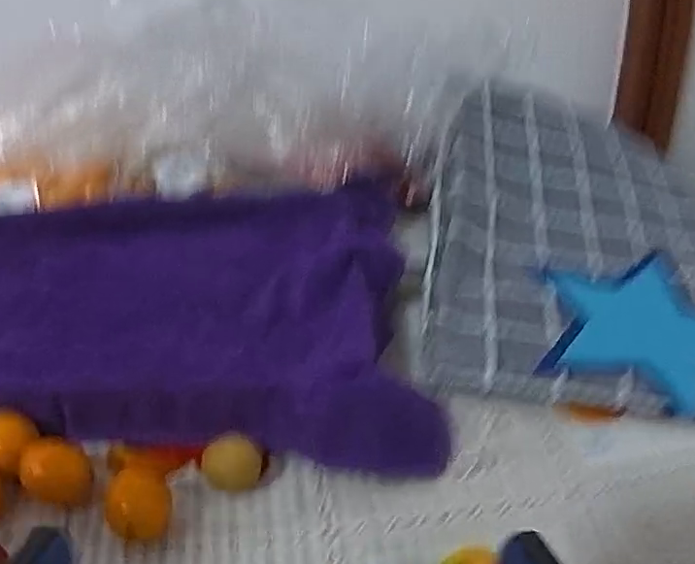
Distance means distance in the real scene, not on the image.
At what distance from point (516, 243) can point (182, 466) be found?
0.266 m

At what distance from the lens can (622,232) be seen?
1.364ft

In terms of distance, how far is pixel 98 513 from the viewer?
0.244 metres

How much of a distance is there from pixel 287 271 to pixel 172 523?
0.628 feet

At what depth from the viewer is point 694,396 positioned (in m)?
0.293

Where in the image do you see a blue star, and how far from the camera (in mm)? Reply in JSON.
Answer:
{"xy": [643, 324], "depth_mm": 342}

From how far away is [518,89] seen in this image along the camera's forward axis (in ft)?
1.663

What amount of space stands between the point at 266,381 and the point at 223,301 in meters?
0.120

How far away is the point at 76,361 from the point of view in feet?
1.072

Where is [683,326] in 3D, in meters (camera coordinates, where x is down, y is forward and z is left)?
(0.021, 0.340, -0.216)

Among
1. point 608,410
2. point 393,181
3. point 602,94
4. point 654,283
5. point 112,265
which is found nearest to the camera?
point 608,410

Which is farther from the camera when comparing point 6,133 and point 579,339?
point 6,133

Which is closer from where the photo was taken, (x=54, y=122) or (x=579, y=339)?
(x=579, y=339)

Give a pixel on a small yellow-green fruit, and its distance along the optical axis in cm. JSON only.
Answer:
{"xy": [230, 461], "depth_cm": 26.1}

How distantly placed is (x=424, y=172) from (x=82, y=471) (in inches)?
12.68

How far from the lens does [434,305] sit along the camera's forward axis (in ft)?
1.154

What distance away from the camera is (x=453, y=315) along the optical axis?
0.341m

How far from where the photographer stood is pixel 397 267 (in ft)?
1.198

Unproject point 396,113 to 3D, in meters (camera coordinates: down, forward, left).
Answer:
(-0.128, 0.440, -0.038)

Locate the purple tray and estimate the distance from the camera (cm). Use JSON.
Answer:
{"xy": [128, 316], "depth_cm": 36.2}
